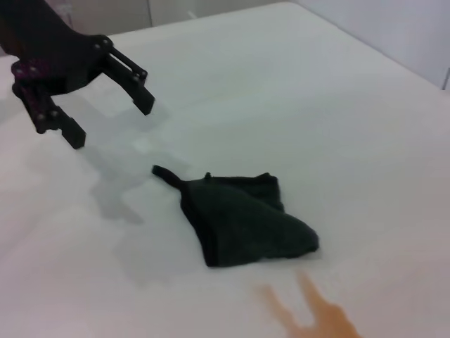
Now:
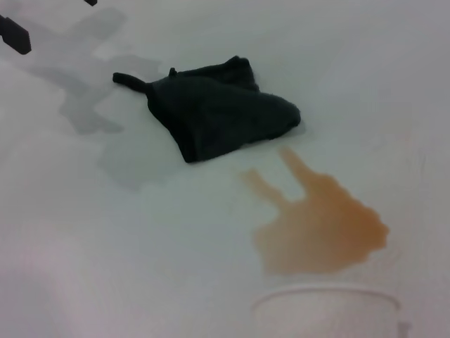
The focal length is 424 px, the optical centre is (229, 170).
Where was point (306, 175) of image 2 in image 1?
[318, 302]
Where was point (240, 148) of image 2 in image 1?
[259, 262]
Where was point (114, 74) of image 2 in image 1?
[154, 166]
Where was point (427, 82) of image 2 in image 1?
[437, 232]
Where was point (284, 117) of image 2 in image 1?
[304, 242]
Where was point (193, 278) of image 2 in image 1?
out of view
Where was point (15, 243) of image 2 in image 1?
[33, 317]
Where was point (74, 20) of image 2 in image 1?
[124, 108]
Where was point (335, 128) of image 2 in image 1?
[348, 260]
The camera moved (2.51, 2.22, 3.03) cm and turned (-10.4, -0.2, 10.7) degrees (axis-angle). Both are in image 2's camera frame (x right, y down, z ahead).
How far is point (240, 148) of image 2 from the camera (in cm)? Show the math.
Same point in image 1: (259, 262)
Lens distortion: small
Corrected for the turn = (259, 262) rotated by (10.4, 0.2, -10.7) degrees = (269, 177)
Parallax in x = 269 - 240 = 29 px
Pixels from centre = 269 - 229 = 40 px
Depth = (focal length * move right - pixels from centre * move ahead) / parallax = (424 * 2.51 - 40 * 3.03) / 29 = (1064.24 - 121.2) / 29 = 943.04 / 29 = 32.5 cm
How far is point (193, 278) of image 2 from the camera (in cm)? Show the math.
Same point in image 1: out of view, so can't triangulate
Depth ~ 26.9 cm
